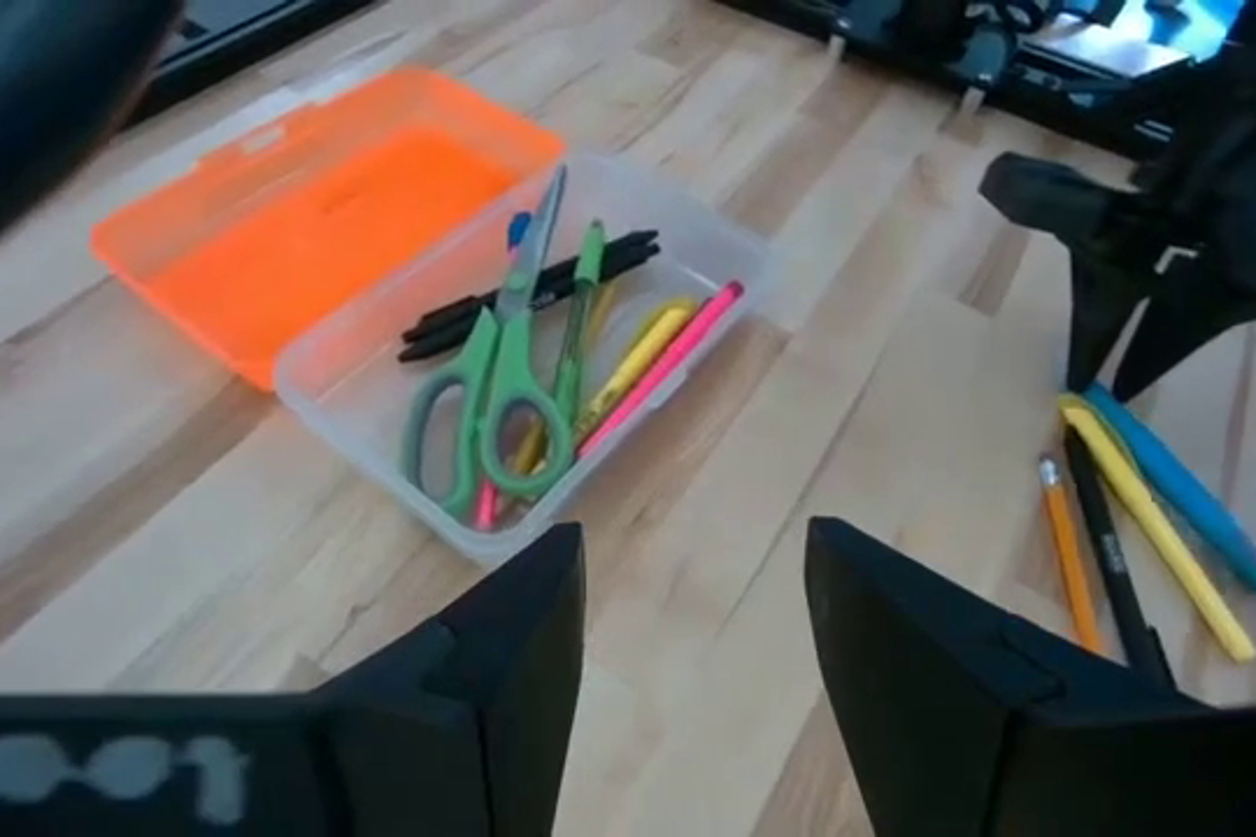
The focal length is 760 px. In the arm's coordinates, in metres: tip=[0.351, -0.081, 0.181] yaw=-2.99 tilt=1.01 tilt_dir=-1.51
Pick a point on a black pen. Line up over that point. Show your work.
Black pen: at (1138, 638)
Spot straight below the gripper: (591, 812)
Error right in the image ≈ 0.222 m
Error up in the image ≈ 0.066 m
Image right, in the arm's axes = (cos(yaw), sin(yaw)) = (cos(-2.99), sin(-2.99)) = (-0.989, -0.151)
Image up, in the arm's axes = (-sin(yaw), cos(yaw)) = (0.151, -0.989)
Move = error right · image right + error up · image up = 0.222 · (-0.989, -0.151) + 0.066 · (0.151, -0.989) = (-0.210, -0.099) m
New position = tip + move = (0.351, -0.081) + (-0.210, -0.099) = (0.141, -0.180) m
Distance to move = √((-0.210)² + (-0.099)²) = 0.232 m
Lined up already (within 0.02 m)? 0.232 ≥ 0.02, so no
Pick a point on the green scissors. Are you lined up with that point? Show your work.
Green scissors: at (487, 370)
Spot straight below the gripper: (591, 812)
Error right in the image ≈ -0.055 m
Error up in the image ≈ 0.170 m
Image right, in the arm's axes = (cos(yaw), sin(yaw)) = (cos(-2.99), sin(-2.99)) = (-0.989, -0.151)
Image up, in the arm's axes = (-sin(yaw), cos(yaw)) = (0.151, -0.989)
Move = error right · image right + error up · image up = -0.055 · (-0.989, -0.151) + 0.170 · (0.151, -0.989) = (0.080, -0.160) m
New position = tip + move = (0.351, -0.081) + (0.080, -0.160) = (0.431, -0.241) m
Distance to move = √(0.080² + (-0.160)²) = 0.179 m
Lined up (within 0.02 m)? 0.179 ≥ 0.02, so no
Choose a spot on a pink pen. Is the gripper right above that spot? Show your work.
Pink pen: at (701, 326)
Spot straight below the gripper: (591, 812)
Error right in the image ≈ 0.043 m
Error up in the image ≈ 0.211 m
Image right, in the arm's axes = (cos(yaw), sin(yaw)) = (cos(-2.99), sin(-2.99)) = (-0.989, -0.151)
Image up, in the arm's axes = (-sin(yaw), cos(yaw)) = (0.151, -0.989)
Move = error right · image right + error up · image up = 0.043 · (-0.989, -0.151) + 0.211 · (0.151, -0.989) = (-0.011, -0.215) m
New position = tip + move = (0.351, -0.081) + (-0.011, -0.215) = (0.340, -0.296) m
Distance to move = √((-0.011)² + (-0.215)²) = 0.215 m
Lined up (within 0.02 m)? 0.215 ≥ 0.02, so no
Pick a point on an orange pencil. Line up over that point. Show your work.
Orange pencil: at (1061, 521)
Spot straight below the gripper: (591, 812)
Error right in the image ≈ 0.208 m
Error up in the image ≈ 0.121 m
Image right, in the arm's axes = (cos(yaw), sin(yaw)) = (cos(-2.99), sin(-2.99)) = (-0.989, -0.151)
Image up, in the arm's axes = (-sin(yaw), cos(yaw)) = (0.151, -0.989)
Move = error right · image right + error up · image up = 0.208 · (-0.989, -0.151) + 0.121 · (0.151, -0.989) = (-0.187, -0.151) m
New position = tip + move = (0.351, -0.081) + (-0.187, -0.151) = (0.164, -0.232) m
Distance to move = √((-0.187)² + (-0.151)²) = 0.240 m
Lined up already (within 0.02 m)? 0.240 ≥ 0.02, so no
